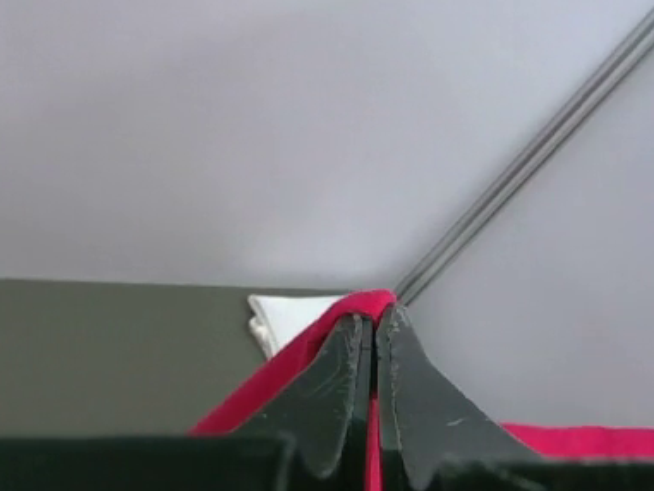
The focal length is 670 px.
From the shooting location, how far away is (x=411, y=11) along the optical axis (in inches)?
28.01

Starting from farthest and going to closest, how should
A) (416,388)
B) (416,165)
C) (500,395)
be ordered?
(500,395), (416,165), (416,388)

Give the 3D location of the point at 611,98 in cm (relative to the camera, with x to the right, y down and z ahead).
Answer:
(40.8, -21.0, 92.7)

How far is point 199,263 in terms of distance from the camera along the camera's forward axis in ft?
3.055

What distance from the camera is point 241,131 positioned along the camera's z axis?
76.2 centimetres

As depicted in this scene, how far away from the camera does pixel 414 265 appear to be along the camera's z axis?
1170mm

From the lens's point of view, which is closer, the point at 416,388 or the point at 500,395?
the point at 416,388

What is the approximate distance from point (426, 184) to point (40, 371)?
1.853 feet

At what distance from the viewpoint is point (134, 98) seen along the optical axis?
2.214 ft

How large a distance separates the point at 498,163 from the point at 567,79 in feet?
0.540

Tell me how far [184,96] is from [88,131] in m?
0.101

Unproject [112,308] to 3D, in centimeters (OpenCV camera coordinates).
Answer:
(-26.8, 7.8, 86.0)

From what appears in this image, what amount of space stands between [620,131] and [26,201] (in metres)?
0.765

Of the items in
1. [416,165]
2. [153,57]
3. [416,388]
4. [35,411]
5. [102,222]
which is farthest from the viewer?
[416,165]

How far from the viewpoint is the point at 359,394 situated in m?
0.094

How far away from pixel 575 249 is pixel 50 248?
27.79 inches

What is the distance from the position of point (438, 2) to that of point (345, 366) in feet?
2.244

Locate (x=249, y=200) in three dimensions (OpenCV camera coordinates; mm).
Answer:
(-97, -58, 862)

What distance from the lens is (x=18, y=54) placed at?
592 millimetres

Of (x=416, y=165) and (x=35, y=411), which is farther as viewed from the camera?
(x=416, y=165)

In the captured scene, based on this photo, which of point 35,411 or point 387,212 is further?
point 387,212

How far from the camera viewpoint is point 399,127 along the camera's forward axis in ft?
2.824

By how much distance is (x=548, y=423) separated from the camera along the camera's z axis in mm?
974
